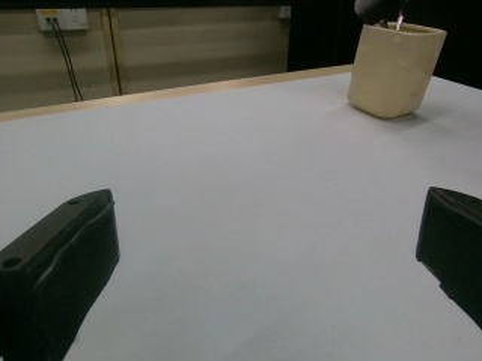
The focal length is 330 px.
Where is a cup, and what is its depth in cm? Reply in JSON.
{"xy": [398, 53], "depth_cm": 38.9}
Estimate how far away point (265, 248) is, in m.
0.232
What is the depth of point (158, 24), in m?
1.456
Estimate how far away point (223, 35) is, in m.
1.640
